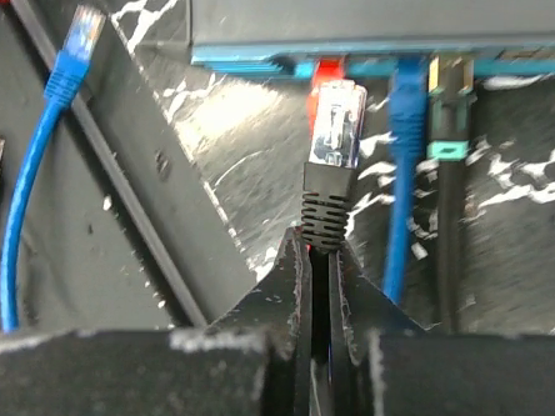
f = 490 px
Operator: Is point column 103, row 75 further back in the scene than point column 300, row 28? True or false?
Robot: True
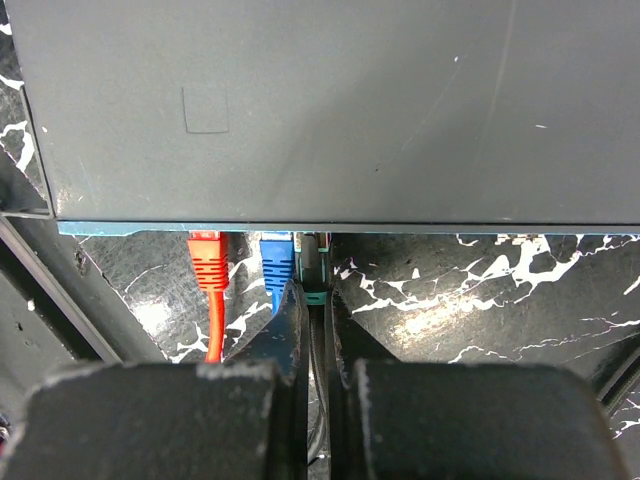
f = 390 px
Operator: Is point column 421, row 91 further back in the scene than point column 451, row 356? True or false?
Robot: False
